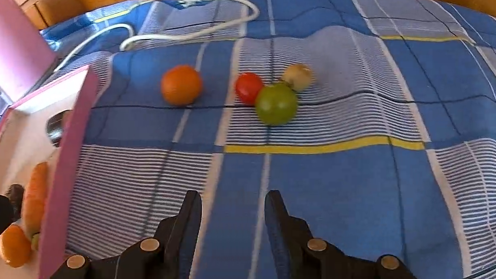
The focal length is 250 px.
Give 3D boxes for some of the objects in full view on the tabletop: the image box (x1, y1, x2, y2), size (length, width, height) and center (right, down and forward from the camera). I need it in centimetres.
green round fruit: [255, 83, 298, 126], [3.1, 2.1, 2.5], [2.2, -2.4, 18.8] cm

